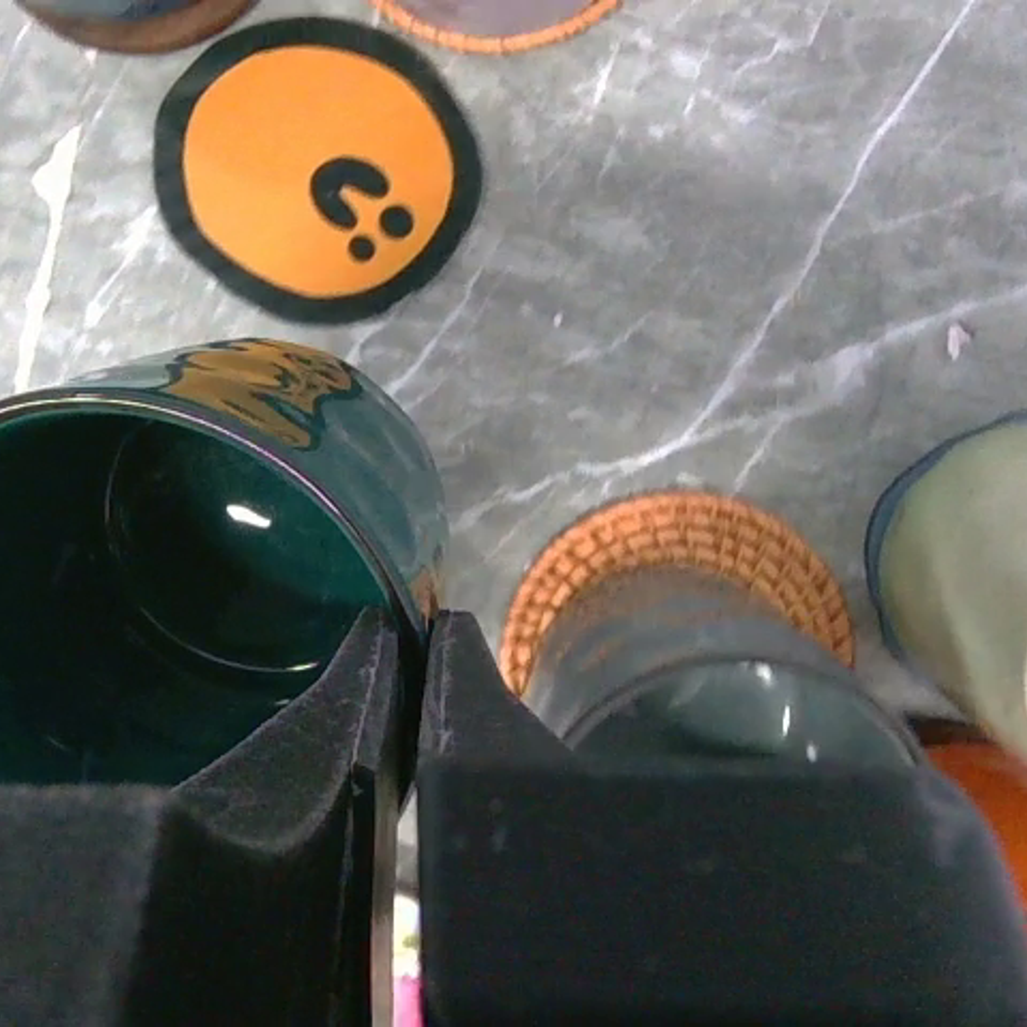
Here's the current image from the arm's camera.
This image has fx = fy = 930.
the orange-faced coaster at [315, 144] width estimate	3 inches
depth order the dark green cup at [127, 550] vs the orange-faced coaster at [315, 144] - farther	the orange-faced coaster
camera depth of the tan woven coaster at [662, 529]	11 inches
